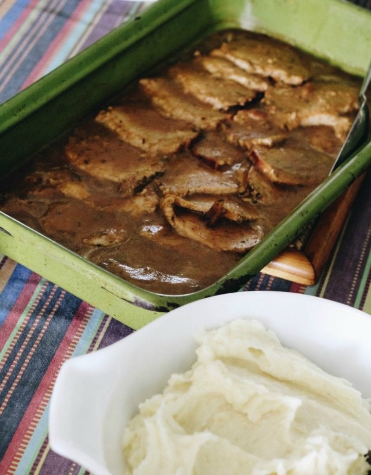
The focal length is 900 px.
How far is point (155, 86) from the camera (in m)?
0.883
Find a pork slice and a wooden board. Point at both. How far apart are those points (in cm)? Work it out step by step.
Pork slice: at (148, 128), depth ≈ 83.7 cm
Wooden board: at (315, 243), depth ≈ 74.0 cm
Gap across the image ≈ 17.7 cm
Depth gap = 83.7 - 74.0 = 9.7 cm
Total distance = sqrt(gap across the image^2 + depth gap^2) = sqrt(17.7^2 + 9.7^2) = 20.2 cm
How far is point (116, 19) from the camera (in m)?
1.030
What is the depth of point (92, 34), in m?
1.004
